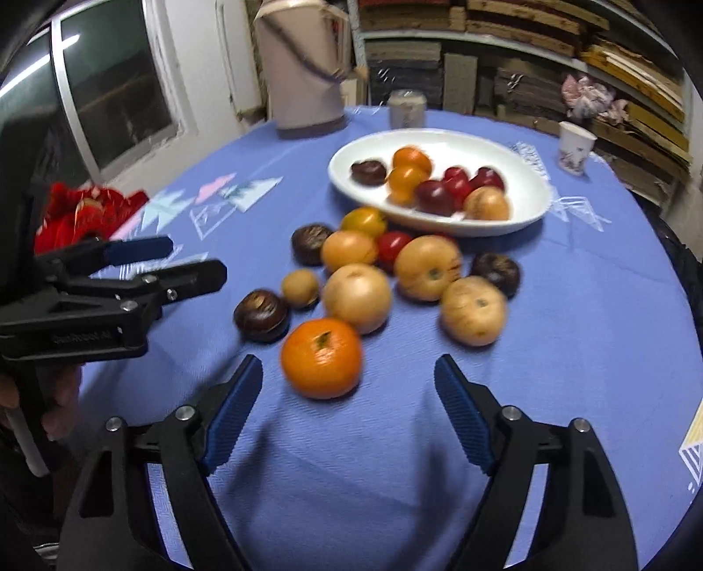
Prompt: Can you estimate how wide the orange tangerine actually is? In millimeters, please.
Response: 43 millimetres

